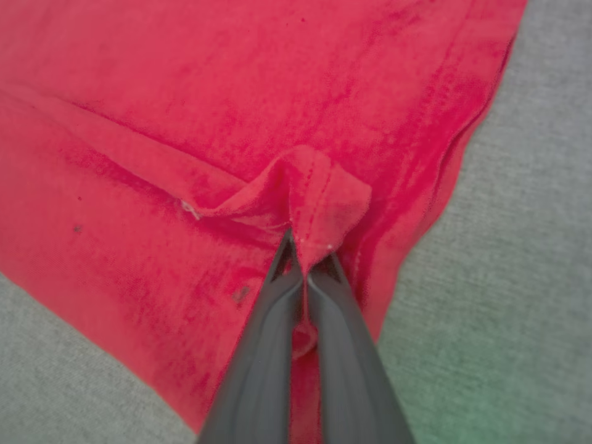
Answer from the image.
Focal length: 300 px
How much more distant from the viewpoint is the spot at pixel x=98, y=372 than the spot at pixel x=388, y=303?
20 millimeters
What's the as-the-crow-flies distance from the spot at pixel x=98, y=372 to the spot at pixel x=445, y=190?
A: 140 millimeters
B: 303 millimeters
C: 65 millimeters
A
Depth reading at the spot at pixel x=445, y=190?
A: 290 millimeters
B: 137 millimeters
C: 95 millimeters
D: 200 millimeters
C
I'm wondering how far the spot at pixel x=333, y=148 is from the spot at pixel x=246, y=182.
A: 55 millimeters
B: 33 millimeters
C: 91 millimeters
B
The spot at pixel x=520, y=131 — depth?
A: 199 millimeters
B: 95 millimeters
B
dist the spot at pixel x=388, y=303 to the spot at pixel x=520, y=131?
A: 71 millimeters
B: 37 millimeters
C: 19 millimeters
A
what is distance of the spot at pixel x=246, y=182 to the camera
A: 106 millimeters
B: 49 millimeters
A
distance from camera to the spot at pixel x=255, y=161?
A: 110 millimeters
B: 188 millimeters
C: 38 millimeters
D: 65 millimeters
A
